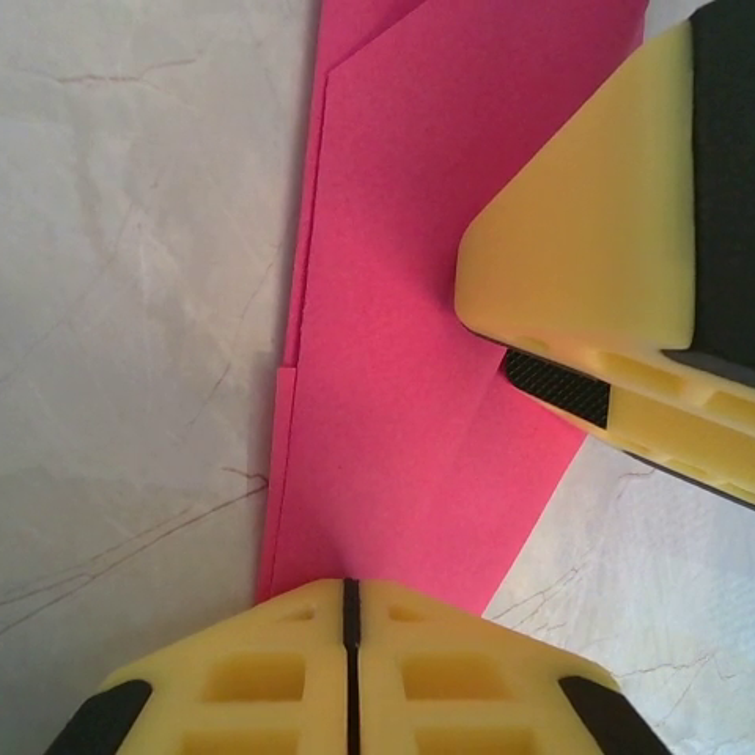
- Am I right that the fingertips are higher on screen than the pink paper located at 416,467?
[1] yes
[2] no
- 2
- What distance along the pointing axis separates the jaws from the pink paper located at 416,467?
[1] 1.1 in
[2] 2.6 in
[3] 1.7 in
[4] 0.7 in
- 4
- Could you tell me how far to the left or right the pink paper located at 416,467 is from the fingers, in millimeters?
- Right: 11 mm.
